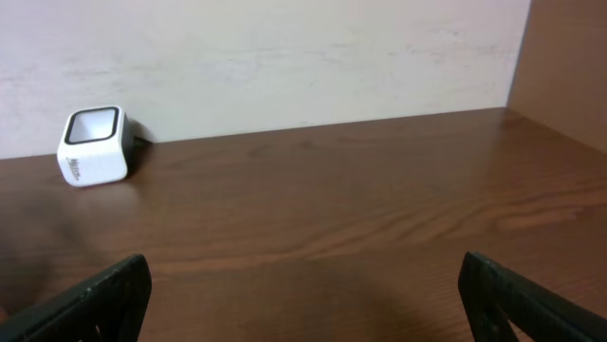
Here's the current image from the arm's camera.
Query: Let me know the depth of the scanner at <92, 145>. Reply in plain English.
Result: Judging by eye, the scanner at <92, 145> is 17 inches from the camera.
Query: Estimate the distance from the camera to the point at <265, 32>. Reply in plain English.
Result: The distance between the lens and the point at <265, 32> is 20 inches.
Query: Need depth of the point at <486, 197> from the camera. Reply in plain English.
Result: Along the camera's viewing axis, the point at <486, 197> is 16 inches out.
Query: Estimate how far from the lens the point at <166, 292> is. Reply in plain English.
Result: In camera coordinates, the point at <166, 292> has a depth of 12 inches.
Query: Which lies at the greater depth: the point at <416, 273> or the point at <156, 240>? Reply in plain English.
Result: Of the point at <416, 273> and the point at <156, 240>, the one with the larger depth is the point at <156, 240>.
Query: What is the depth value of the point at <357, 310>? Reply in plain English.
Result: The scene depth at the point at <357, 310> is 11 inches.
